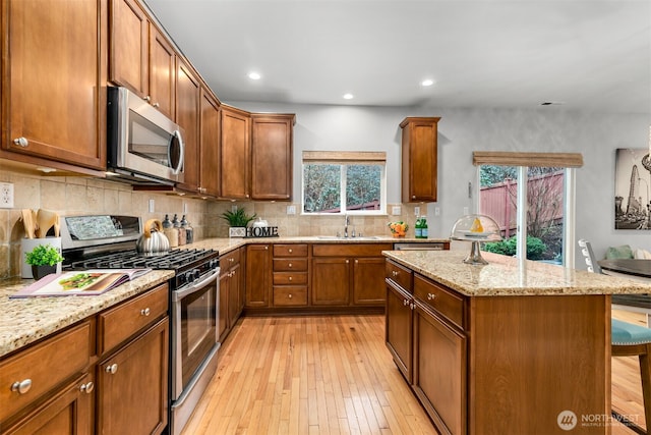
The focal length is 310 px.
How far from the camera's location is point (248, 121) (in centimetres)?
386

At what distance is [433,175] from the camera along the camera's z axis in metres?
4.06

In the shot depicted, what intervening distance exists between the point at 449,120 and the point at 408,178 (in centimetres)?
115

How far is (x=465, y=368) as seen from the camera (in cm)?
131

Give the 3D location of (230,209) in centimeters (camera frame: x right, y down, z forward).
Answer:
(-129, -11, 423)

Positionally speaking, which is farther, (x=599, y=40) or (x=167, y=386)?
(x=599, y=40)

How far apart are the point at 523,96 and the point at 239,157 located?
3.69m

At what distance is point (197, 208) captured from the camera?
388cm

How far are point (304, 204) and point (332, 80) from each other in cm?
163

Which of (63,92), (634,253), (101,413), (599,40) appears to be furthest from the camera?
(634,253)

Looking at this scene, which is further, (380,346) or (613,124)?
(613,124)

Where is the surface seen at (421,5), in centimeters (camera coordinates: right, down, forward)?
(71, -157, 231)

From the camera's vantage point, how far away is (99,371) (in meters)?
1.05

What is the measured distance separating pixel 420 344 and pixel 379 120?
3.32 metres

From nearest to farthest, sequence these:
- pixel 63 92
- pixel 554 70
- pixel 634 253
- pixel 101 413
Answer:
pixel 101 413
pixel 63 92
pixel 554 70
pixel 634 253

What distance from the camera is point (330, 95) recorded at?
157 inches

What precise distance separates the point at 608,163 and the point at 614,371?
139 inches

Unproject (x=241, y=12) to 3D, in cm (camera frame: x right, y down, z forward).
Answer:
(-64, -157, 239)

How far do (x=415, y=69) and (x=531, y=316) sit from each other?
2.82 meters

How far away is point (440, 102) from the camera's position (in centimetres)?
423

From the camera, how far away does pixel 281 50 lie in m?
2.93

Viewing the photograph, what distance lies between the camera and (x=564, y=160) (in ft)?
14.8

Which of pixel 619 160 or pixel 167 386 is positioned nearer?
pixel 167 386
